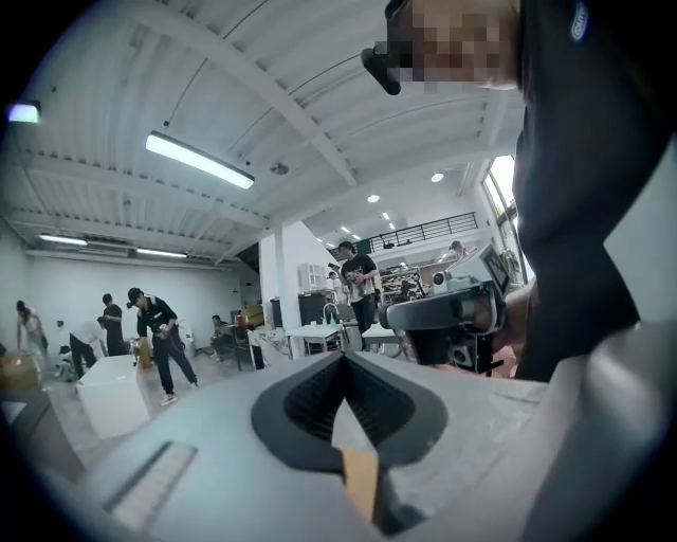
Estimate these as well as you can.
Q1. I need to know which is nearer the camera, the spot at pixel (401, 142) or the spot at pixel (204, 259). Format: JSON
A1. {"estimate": "spot at pixel (401, 142)"}

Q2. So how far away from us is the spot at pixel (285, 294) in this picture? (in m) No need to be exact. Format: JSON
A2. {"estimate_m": 2.5}

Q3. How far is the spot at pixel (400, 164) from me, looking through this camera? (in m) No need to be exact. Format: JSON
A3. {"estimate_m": 1.8}

